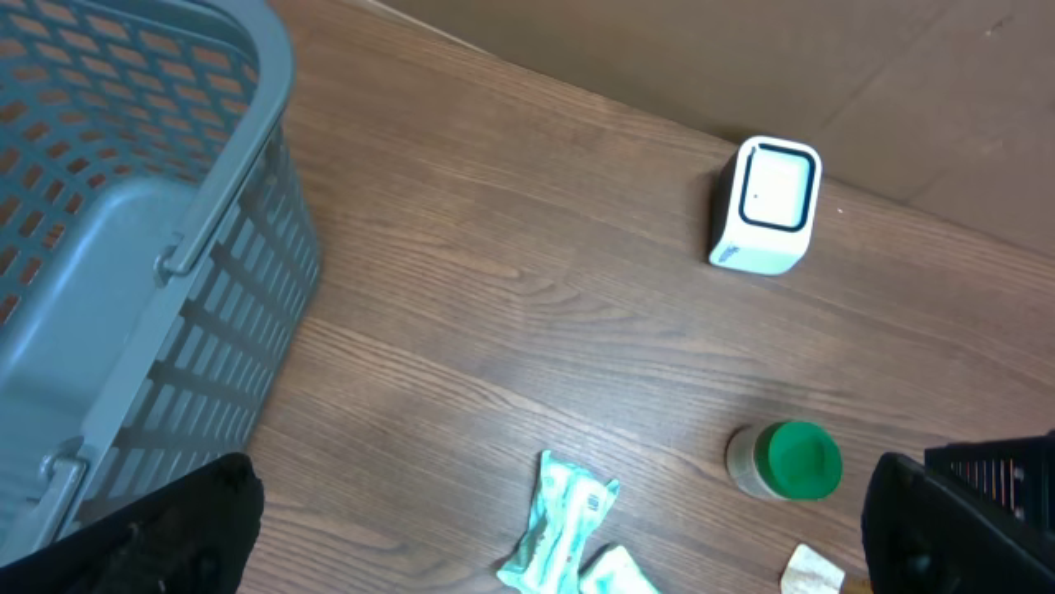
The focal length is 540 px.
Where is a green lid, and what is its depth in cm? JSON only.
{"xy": [797, 451], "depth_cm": 45.3}
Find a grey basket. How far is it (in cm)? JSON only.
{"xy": [167, 205], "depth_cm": 53.8}
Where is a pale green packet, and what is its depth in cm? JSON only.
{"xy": [572, 502], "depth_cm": 47.5}
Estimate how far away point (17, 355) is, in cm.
47.9
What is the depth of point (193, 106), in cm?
40.8
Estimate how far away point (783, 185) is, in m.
0.550
